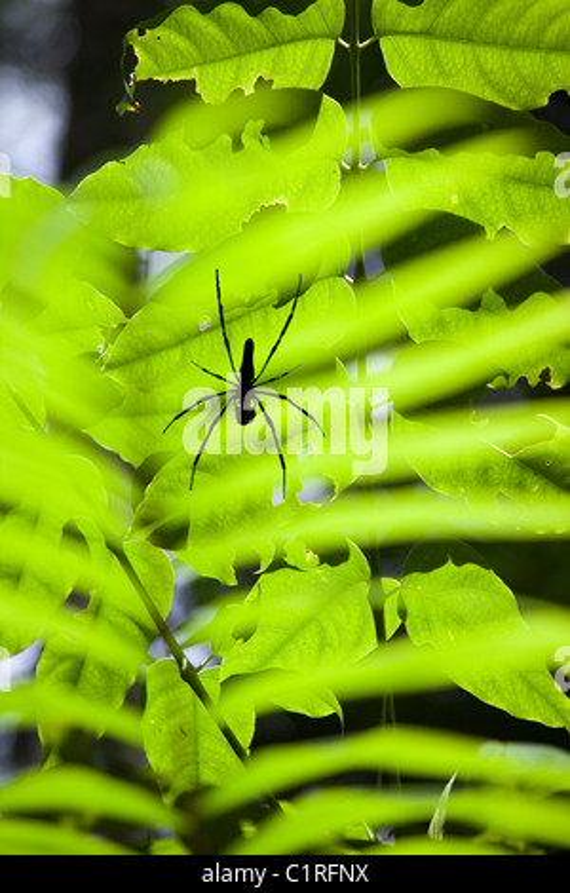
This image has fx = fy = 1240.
Euclidean distance the spider at <246, 388> to the green leaf at <211, 185> ... 124 mm.
sensor-to-spider at <246, 388> distance ... 757 mm.
depth reading for the green leaf at <211, 185> ... 719 mm.
depth reading for point <407, 84> ... 751 mm.
point <363, 386> distance from lens ... 746 mm.
distance from camera to point <496, 688> ... 718 mm.
sensor-to-point <369, 190> distance ... 757 mm.
